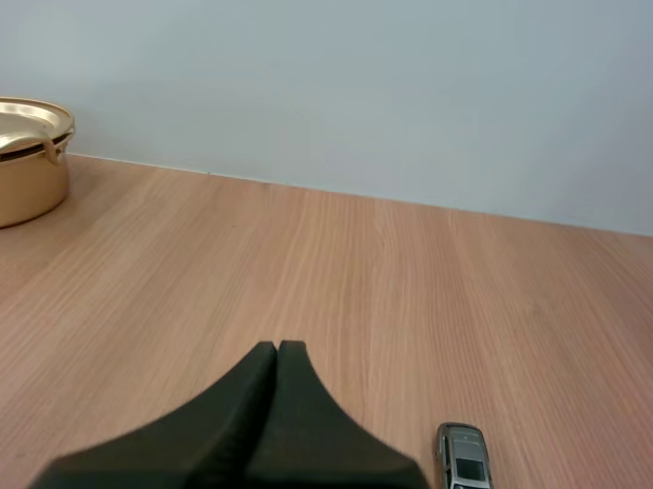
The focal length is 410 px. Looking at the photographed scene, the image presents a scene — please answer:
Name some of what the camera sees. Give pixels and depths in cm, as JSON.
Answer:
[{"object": "pot", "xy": [23, 163], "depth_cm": 33.2}, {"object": "small grey toy car", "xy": [466, 460], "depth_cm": 20.9}]

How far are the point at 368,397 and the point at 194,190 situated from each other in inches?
12.04

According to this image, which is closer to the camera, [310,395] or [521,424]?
[310,395]

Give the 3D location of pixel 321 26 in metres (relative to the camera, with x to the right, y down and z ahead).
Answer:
(-0.005, -0.209, 0.390)

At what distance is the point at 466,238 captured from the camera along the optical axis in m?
0.430

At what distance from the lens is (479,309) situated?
340mm

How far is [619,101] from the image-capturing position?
15.65 inches

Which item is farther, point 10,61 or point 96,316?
point 10,61

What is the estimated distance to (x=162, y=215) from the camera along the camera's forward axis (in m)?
0.406

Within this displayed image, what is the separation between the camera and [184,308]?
306 mm

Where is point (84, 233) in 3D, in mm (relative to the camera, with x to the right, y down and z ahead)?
(-219, -10, 368)

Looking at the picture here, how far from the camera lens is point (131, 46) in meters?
0.423

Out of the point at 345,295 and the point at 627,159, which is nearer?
the point at 345,295

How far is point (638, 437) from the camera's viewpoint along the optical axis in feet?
0.839

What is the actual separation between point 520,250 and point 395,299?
17.1cm

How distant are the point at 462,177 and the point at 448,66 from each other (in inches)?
4.75

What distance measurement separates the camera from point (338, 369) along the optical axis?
275 mm

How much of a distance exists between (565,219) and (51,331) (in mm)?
515
